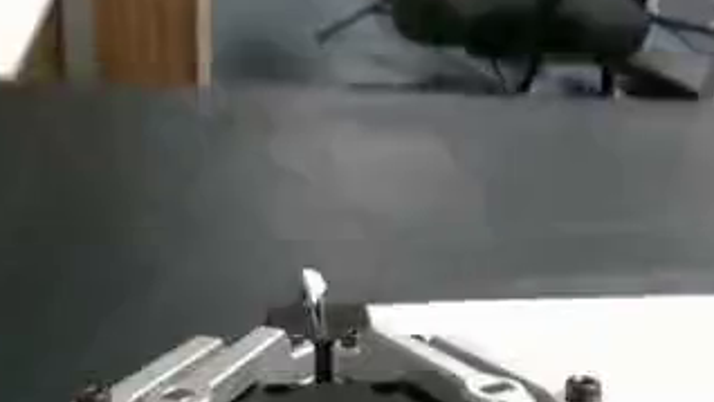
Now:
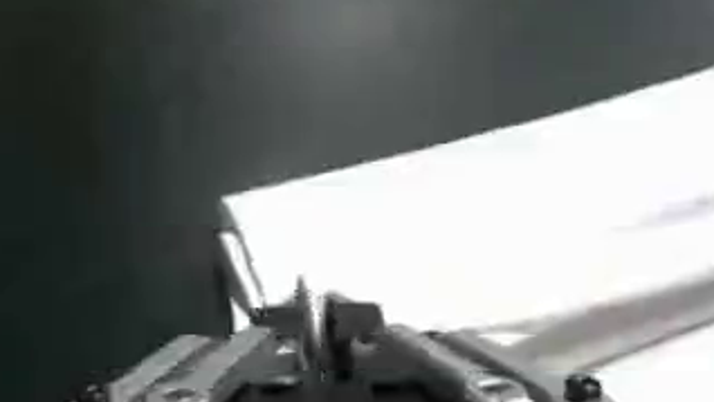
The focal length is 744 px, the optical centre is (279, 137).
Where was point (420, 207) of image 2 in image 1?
out of view
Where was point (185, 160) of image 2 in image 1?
out of view
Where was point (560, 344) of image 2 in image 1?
out of view
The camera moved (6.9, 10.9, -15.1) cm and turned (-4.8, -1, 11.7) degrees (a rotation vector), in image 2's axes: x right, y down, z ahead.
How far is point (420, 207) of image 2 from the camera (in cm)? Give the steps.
Match in image 1: out of view, so can't triangulate
Depth ≈ 27.5 cm
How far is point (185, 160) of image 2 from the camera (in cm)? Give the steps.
Match in image 1: out of view, so can't triangulate
Depth ≈ 36.8 cm
